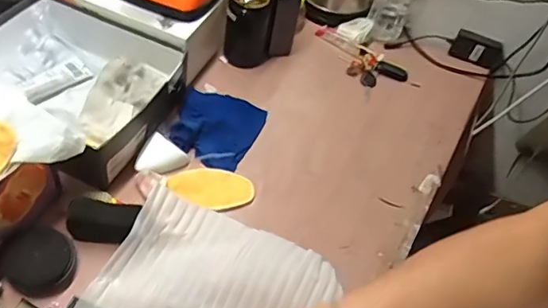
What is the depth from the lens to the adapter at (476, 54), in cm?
97.3
